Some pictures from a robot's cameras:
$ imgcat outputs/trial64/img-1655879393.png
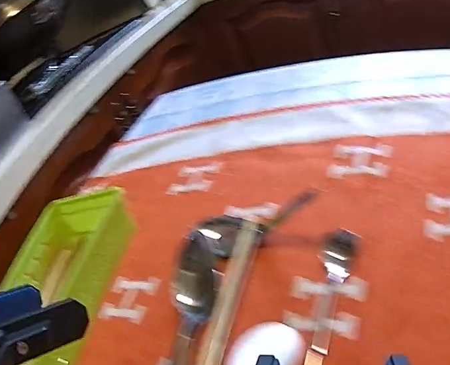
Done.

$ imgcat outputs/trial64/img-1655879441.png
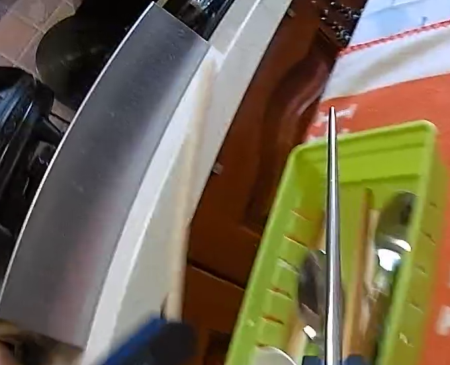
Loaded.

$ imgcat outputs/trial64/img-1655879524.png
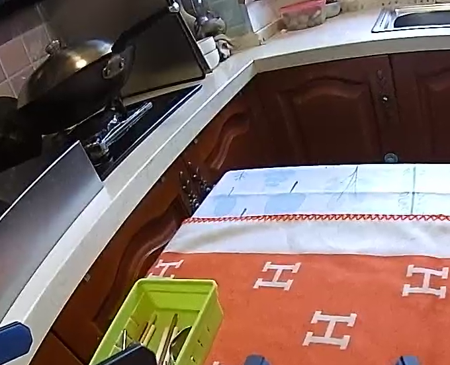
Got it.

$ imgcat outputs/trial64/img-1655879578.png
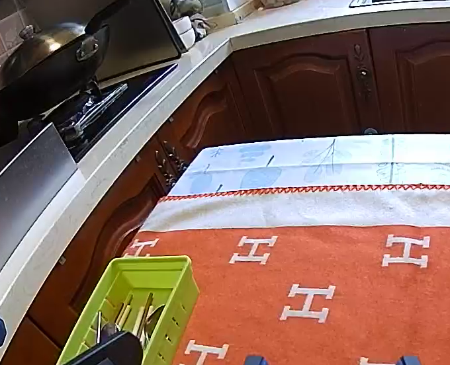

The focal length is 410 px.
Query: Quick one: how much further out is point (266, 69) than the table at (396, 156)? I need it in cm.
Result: 52.0 centimeters
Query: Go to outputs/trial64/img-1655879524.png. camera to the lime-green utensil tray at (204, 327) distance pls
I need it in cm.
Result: 40.4 centimeters
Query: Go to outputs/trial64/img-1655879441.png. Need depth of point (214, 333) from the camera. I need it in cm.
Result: 37.1 centimeters
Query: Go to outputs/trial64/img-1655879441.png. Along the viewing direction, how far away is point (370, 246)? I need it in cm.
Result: 25.2 centimeters
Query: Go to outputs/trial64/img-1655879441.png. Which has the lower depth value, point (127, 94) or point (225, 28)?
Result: point (127, 94)
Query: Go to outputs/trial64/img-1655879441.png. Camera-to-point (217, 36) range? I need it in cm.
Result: 46.5 centimeters
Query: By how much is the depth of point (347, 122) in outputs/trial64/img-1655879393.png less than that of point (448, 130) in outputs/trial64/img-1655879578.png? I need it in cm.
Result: 54.3 centimeters
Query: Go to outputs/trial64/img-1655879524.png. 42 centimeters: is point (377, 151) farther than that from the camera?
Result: yes
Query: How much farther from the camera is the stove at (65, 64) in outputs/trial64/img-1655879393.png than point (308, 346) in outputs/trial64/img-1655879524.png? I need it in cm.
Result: 45.3 centimeters
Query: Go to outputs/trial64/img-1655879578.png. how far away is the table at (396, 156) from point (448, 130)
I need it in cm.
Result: 55.4 centimeters
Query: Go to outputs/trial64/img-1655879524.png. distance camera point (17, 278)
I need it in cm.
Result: 48.4 centimeters
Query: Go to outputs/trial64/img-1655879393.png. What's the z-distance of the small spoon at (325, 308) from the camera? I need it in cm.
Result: 24.6 centimeters
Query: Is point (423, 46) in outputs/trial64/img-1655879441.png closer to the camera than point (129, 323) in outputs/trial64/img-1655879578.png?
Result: yes
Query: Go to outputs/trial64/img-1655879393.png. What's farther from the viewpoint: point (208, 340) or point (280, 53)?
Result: point (280, 53)
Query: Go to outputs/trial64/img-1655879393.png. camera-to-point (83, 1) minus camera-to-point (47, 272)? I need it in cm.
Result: 54.5 centimeters
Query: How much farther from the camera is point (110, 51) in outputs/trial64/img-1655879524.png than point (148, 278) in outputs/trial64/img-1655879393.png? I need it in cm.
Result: 42.3 centimeters
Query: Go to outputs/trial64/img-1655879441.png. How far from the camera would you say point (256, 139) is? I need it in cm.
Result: 43.5 centimeters
